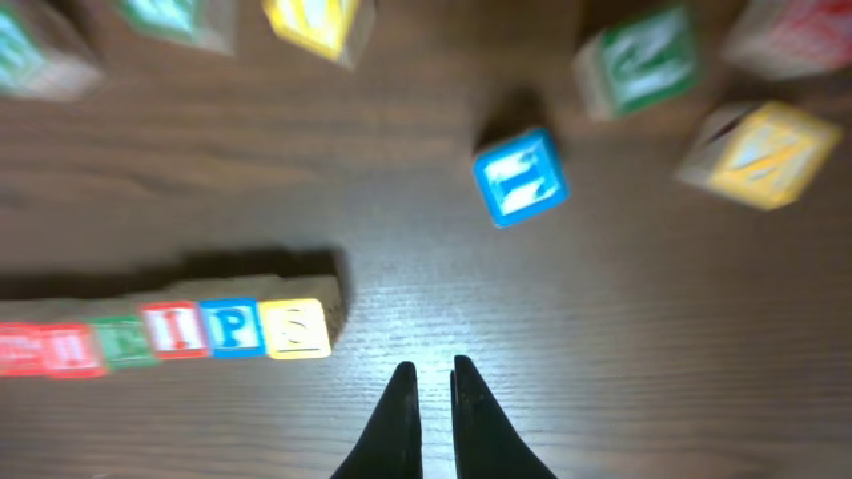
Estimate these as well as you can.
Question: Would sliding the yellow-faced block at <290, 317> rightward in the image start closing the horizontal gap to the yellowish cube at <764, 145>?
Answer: yes

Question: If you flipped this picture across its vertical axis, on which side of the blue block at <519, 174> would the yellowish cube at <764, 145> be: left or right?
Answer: left

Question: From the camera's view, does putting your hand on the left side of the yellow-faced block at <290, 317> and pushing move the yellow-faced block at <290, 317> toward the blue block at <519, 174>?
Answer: yes

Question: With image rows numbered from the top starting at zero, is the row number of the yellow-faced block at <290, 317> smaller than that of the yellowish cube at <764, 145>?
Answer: no

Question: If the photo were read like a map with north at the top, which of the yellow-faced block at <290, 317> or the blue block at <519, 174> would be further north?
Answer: the blue block

